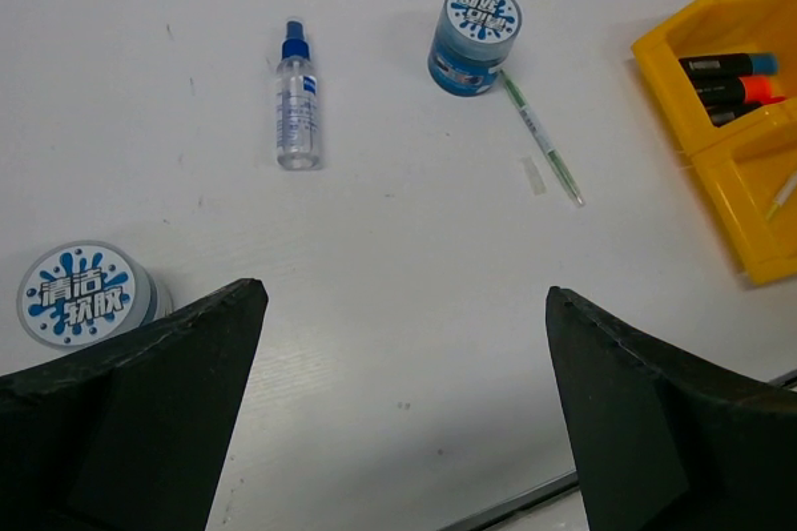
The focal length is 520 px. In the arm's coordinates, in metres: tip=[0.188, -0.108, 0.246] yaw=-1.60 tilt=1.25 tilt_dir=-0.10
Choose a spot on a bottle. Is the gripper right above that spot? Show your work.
Bottle: at (297, 128)
Where the gripper would land: (351, 377)
Offset right in the picture ≈ -0.052 m
Offset up in the picture ≈ 0.177 m
Picture right, in the arm's axes = (cos(yaw), sin(yaw)) = (cos(-1.60), sin(-1.60)) = (-0.029, -1.000)
Picture up, in the arm's axes = (-sin(yaw), cos(yaw)) = (1.000, -0.029)
Move = offset right × picture right + offset up × picture up = -0.052 × (-0.029, -1.000) + 0.177 × (1.000, -0.029) = (0.179, 0.047) m
Goal = tip + move = (0.188, -0.108) + (0.179, 0.047) = (0.367, -0.061) m
Distance to move = √(0.179² + 0.047²) = 0.185 m
Lined up (within 0.02 m)? 0.185 ≥ 0.02, so no
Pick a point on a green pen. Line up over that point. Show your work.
Green pen: at (524, 111)
Where the gripper would land: (351, 377)
Offset right in the picture ≈ 0.139 m
Offset up in the picture ≈ 0.231 m
Picture right, in the arm's axes = (cos(yaw), sin(yaw)) = (cos(-1.60), sin(-1.60)) = (-0.029, -1.000)
Picture up, in the arm's axes = (-sin(yaw), cos(yaw)) = (1.000, -0.029)
Move = offset right × picture right + offset up × picture up = 0.139 × (-0.029, -1.000) + 0.231 × (1.000, -0.029) = (0.227, -0.146) m
Goal = tip + move = (0.188, -0.108) + (0.227, -0.146) = (0.415, -0.254) m
Distance to move = √(0.227² + (-0.146)²) = 0.270 m
Lined up to begin with (within 0.02 m)? 0.270 ≥ 0.02, so no
